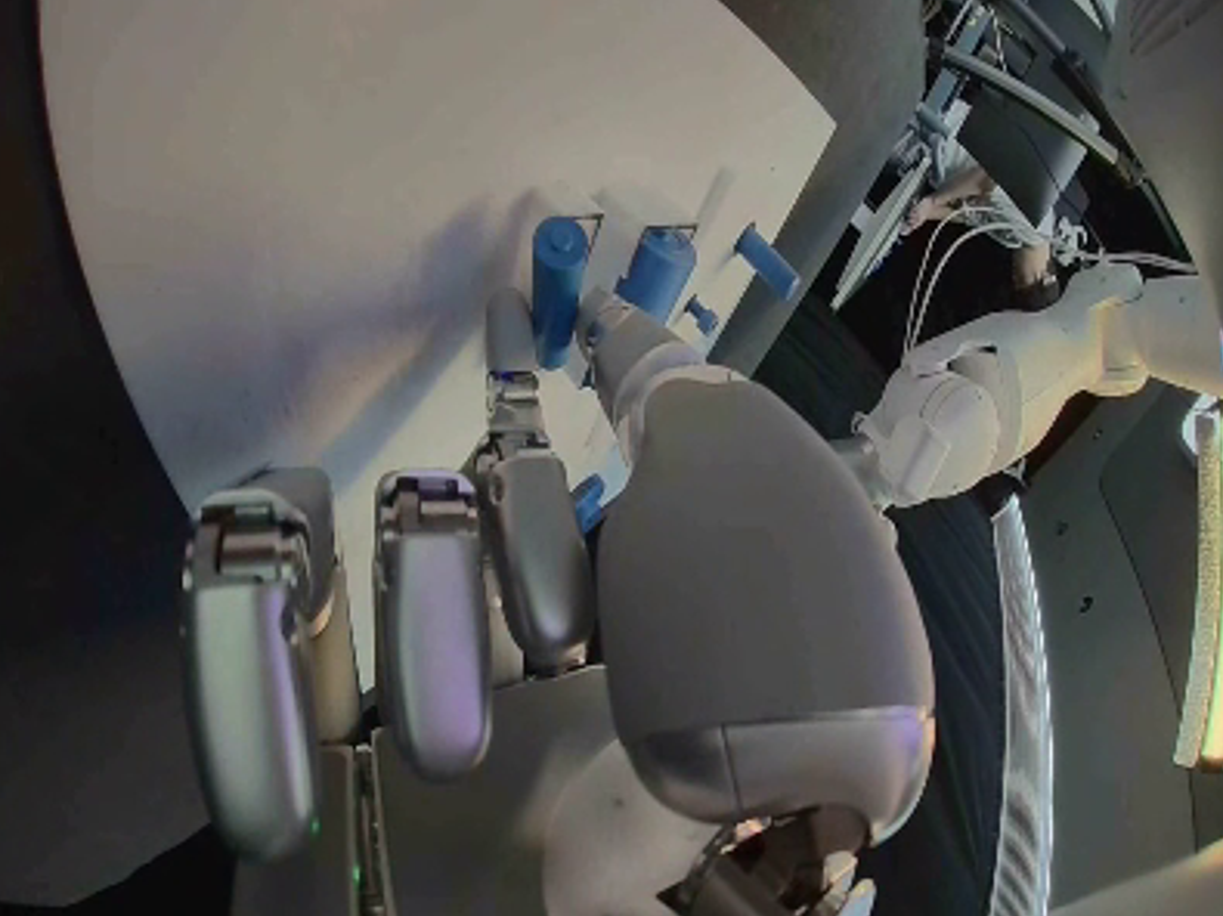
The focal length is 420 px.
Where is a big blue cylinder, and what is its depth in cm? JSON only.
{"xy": [657, 270], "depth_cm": 14.1}
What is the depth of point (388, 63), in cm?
6.6
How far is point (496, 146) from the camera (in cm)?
9.7
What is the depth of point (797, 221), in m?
0.345
